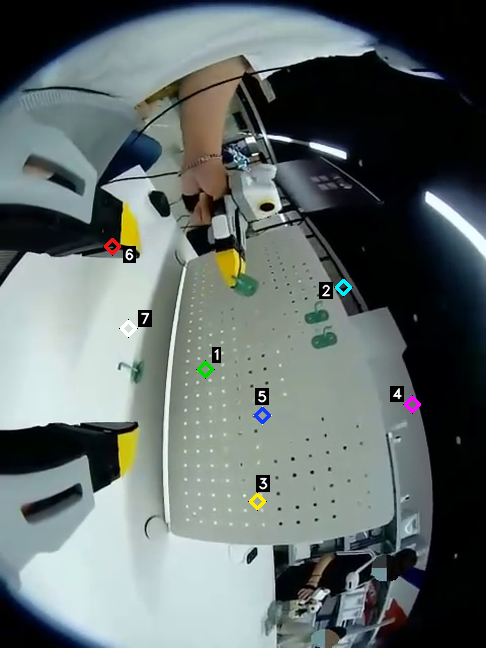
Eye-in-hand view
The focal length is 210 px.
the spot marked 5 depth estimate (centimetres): 32.0
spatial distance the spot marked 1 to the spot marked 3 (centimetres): 25.8
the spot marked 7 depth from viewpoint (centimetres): 34.7
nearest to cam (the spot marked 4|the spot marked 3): spot marked 3
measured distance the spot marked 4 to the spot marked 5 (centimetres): 291.7
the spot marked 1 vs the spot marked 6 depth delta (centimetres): 32.7
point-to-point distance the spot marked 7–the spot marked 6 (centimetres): 30.4
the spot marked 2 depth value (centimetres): 372.0
